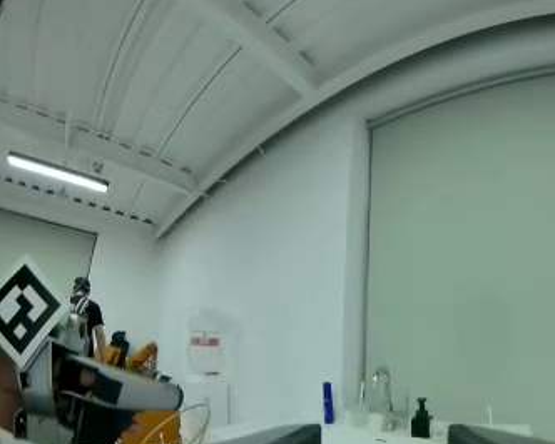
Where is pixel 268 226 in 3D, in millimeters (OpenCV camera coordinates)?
(-64, 28, 1871)

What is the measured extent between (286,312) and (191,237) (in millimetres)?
2229

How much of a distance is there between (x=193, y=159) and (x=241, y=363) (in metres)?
2.23

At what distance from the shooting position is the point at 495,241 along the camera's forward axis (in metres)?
0.78

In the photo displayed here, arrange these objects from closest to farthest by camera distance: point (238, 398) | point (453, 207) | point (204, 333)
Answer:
point (453, 207) → point (238, 398) → point (204, 333)

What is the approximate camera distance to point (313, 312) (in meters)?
1.21

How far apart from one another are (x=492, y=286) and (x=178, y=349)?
2.96 metres

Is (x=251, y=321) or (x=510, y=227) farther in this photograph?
(x=251, y=321)

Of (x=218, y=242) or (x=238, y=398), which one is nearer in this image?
(x=238, y=398)

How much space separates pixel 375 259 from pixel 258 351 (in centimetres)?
90.2

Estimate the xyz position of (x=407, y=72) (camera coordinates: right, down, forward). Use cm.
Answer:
(71.2, -99.7, 144.2)

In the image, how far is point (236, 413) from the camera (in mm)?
1449

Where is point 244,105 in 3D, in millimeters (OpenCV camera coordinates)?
(-303, -959, 2244)

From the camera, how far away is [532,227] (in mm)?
681

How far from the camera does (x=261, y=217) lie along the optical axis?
1996 mm

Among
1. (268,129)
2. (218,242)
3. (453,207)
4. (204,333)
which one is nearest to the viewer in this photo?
(453,207)

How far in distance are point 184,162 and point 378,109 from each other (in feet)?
7.29

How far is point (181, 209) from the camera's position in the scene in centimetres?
371.1

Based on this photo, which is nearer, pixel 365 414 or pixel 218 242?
pixel 365 414

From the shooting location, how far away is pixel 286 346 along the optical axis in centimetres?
127.7

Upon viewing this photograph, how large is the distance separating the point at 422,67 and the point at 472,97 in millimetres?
359

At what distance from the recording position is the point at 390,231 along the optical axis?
4.021ft

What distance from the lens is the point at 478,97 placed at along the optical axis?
115.2 cm
